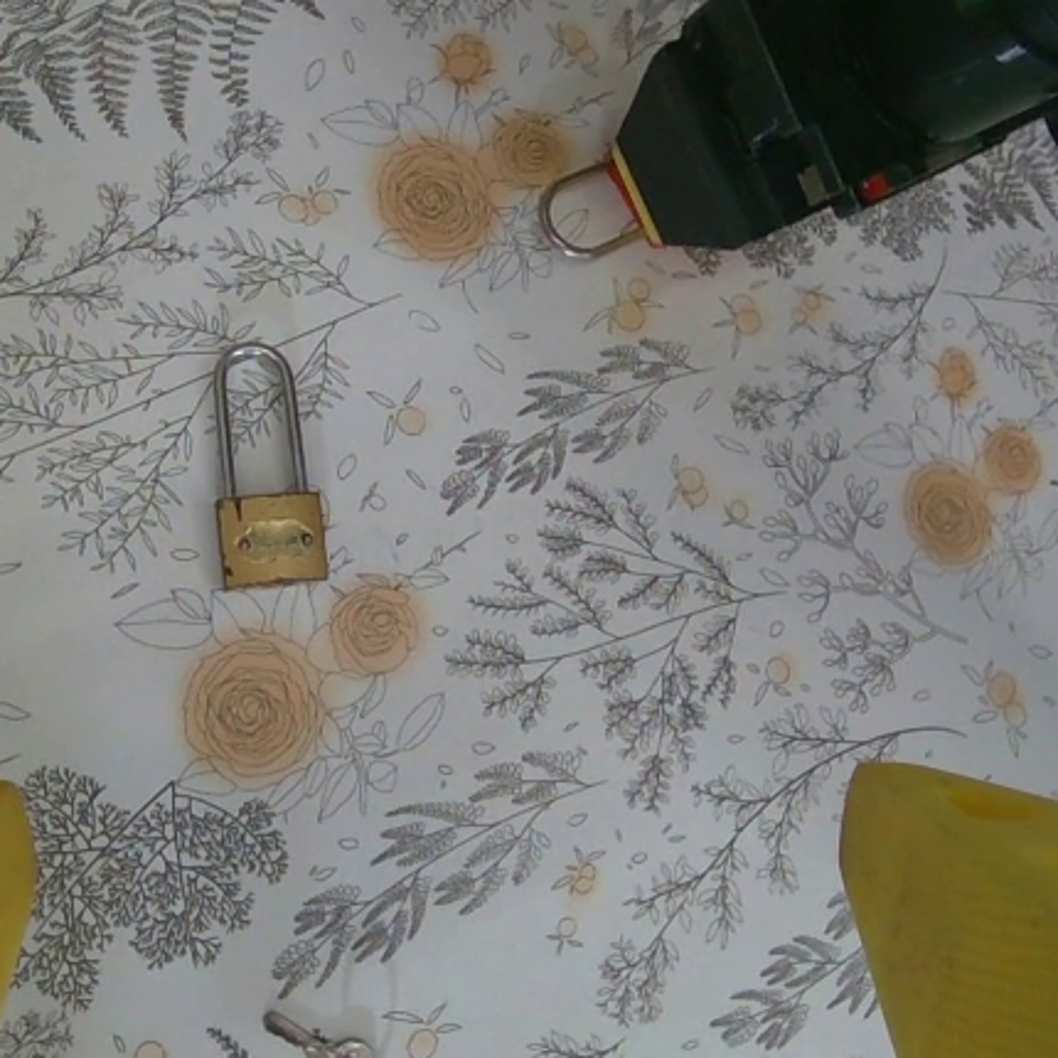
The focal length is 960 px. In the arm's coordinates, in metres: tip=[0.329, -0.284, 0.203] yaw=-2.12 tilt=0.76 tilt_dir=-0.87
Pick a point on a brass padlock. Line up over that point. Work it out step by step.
Brass padlock: pixel (269, 535)
Spot straight below the gripper: (233, 758)
Offset right in the picture ≈ 0.006 m
Offset up in the picture ≈ 0.061 m
Picture right, in the arm's axes = (cos(yaw), sin(yaw)) = (cos(-2.12), sin(-2.12)) = (-0.522, -0.853)
Picture up, in the arm's axes = (-sin(yaw), cos(yaw)) = (0.853, -0.522)
Move = offset right × picture right + offset up × picture up = 0.006 × (-0.522, -0.853) + 0.061 × (0.853, -0.522) = (0.049, -0.037) m
Target = tip + move = (0.329, -0.284) + (0.049, -0.037) = (0.378, -0.321) m
Length of the move = √(0.049² + (-0.037)²) = 0.061 m
Lined up to begin with (within 0.02 m)? 0.061 ≥ 0.02, so no
